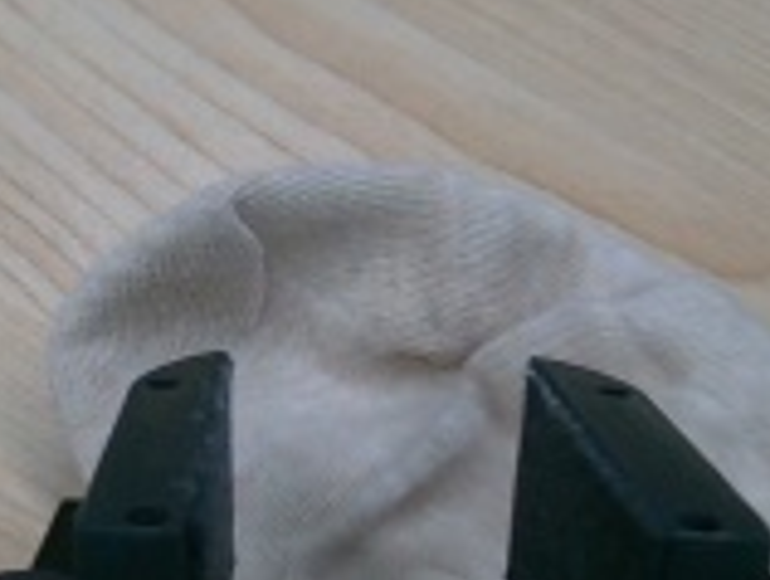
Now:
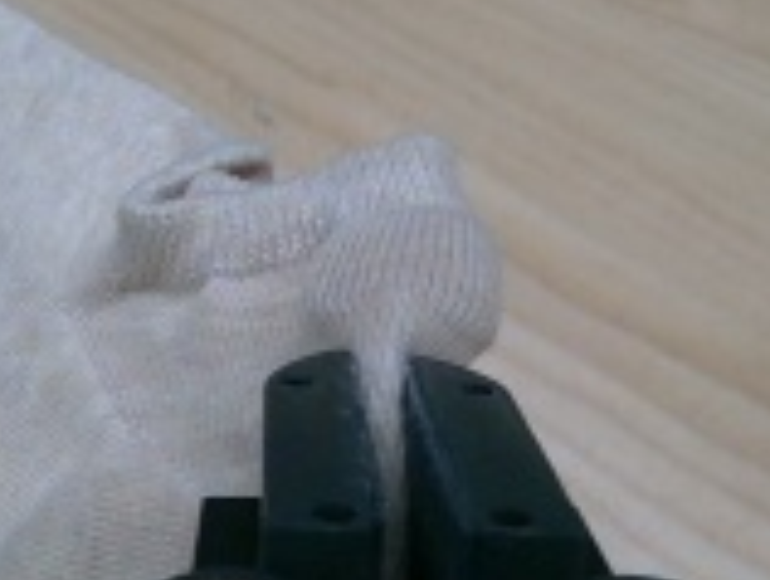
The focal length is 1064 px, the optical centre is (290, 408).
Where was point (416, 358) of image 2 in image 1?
moved
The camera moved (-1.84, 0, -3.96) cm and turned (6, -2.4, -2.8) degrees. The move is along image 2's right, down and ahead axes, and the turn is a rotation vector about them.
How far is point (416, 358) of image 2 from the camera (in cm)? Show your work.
Same point in image 1: it moved, so can't triangulate
Depth by eye ≈ 10.2 cm
